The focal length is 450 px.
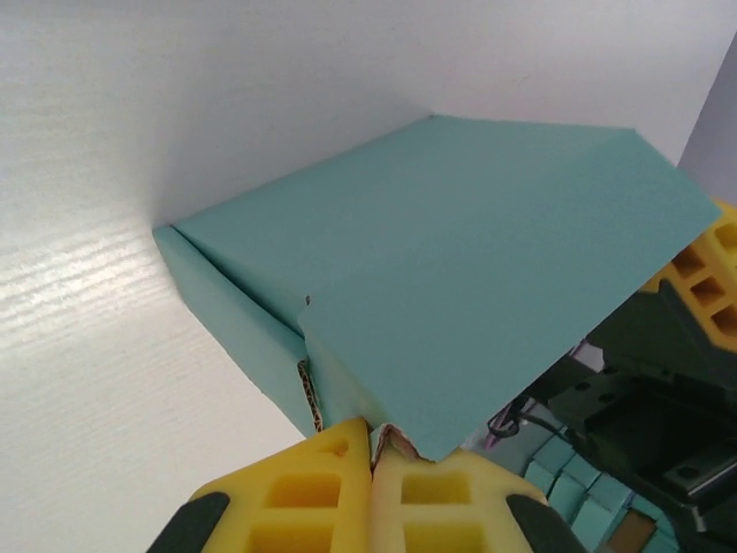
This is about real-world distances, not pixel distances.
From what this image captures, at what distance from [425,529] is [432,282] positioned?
52 millimetres

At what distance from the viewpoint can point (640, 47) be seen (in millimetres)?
355

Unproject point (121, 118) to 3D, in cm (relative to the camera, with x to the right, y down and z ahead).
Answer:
(-7.7, -5.0, 14.2)

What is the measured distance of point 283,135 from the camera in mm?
183

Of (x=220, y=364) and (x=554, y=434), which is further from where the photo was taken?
(x=554, y=434)

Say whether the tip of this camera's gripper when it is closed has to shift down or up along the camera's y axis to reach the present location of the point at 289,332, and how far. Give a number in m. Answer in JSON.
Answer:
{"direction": "up", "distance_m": 0.021}

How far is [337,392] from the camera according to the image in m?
0.095

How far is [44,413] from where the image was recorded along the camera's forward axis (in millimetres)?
169

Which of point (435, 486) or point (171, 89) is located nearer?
point (435, 486)

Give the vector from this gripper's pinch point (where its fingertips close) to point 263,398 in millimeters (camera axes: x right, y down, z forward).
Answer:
(-58, 32, 155)

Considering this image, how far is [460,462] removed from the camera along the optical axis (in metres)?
0.072

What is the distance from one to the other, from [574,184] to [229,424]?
204mm

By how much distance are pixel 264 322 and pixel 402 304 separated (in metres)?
0.041

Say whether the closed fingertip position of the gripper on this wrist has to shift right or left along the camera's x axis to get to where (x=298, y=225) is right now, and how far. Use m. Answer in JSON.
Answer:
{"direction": "left", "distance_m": 0.022}

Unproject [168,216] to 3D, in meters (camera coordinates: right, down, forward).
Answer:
(-0.073, -0.022, 0.167)

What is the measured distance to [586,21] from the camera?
0.948 ft

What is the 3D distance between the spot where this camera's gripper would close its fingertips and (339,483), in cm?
2.5

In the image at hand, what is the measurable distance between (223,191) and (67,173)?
0.175 feet

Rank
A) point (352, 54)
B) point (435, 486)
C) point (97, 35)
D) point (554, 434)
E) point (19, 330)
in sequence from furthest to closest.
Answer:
point (554, 434), point (352, 54), point (19, 330), point (97, 35), point (435, 486)

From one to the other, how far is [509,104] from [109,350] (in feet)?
0.825

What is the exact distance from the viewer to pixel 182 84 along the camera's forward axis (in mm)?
150

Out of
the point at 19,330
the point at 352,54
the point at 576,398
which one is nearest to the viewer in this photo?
the point at 19,330

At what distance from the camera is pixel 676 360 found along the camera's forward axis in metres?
0.170

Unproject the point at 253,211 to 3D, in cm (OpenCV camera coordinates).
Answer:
(-3.9, -2.3, 16.1)

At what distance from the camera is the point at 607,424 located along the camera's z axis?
19.1cm

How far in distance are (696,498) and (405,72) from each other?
0.207 meters
